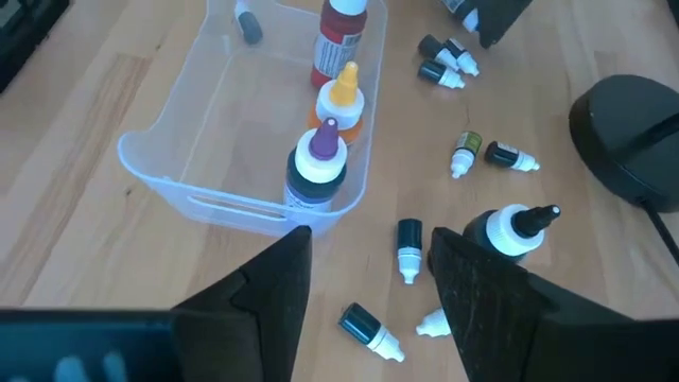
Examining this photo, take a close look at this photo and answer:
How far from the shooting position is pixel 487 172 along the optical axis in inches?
12.56

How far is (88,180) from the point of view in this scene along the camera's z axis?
25.4 centimetres

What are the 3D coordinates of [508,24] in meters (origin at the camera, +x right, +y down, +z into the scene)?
(0.181, -0.177, 0.360)

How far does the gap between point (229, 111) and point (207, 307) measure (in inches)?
10.44

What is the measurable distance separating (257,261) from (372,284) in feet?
0.62

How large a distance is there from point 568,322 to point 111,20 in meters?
0.41

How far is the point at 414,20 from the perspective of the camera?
1.280 ft

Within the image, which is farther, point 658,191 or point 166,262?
point 658,191

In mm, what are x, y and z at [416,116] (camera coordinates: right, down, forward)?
(76, -73, 332)

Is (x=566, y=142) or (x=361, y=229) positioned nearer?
(x=361, y=229)

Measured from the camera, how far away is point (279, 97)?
12.39 inches

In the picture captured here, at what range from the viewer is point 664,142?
1.102ft

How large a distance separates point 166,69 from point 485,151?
0.998ft

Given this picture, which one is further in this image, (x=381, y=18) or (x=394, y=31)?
(x=394, y=31)

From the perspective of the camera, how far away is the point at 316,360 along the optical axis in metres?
0.23

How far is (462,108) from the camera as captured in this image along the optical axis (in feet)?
1.14

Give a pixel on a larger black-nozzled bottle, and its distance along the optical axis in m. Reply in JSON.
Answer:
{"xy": [509, 230], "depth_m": 0.189}

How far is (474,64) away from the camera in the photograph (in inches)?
14.17
